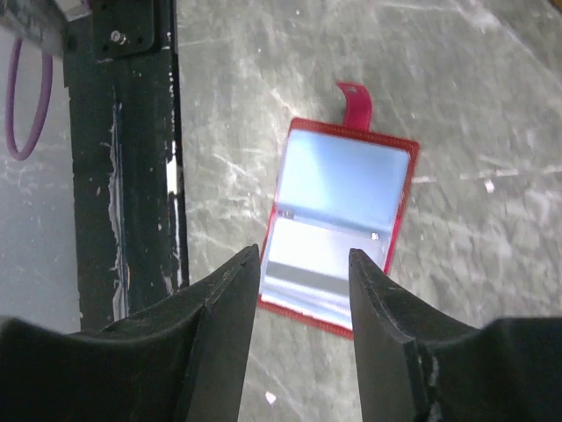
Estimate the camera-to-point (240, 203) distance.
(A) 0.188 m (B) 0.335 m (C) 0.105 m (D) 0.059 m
(B)
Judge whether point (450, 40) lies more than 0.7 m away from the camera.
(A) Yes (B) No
(B)
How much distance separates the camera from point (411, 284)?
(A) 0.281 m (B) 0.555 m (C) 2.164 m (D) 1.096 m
(A)
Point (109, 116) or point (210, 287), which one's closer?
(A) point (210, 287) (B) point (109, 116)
(A)
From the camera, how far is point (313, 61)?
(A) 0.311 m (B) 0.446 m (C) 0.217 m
(A)
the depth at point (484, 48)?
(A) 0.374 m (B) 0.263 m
(B)
